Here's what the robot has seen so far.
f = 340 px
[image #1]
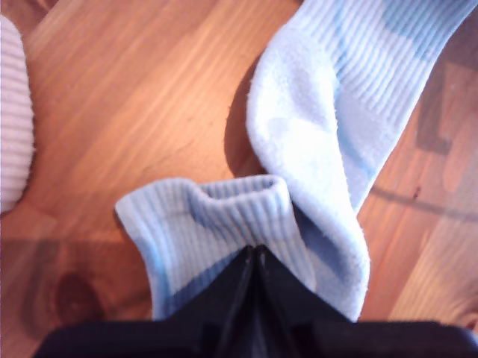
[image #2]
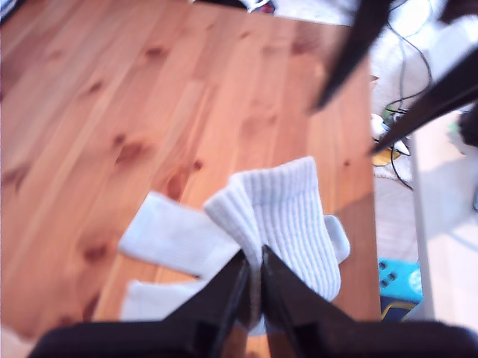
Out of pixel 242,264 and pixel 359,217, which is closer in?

Pixel 242,264 is the nearer one.

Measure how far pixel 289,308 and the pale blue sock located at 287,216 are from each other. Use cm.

Close to 6.1 centimetres.

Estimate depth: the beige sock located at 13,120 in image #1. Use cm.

I'd estimate 11.1 centimetres.

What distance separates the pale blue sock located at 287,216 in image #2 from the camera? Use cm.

Roughly 14.3 centimetres.

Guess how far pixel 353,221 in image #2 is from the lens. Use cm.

The depth is 38.5 centimetres.

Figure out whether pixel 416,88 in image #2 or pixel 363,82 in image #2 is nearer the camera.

Pixel 363,82 in image #2, I think.

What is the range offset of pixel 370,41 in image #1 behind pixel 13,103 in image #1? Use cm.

I'd say 3.6 centimetres.

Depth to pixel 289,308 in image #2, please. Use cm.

Approximately 8.4 centimetres.

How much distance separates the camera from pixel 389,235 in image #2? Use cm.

That's 120.2 centimetres.

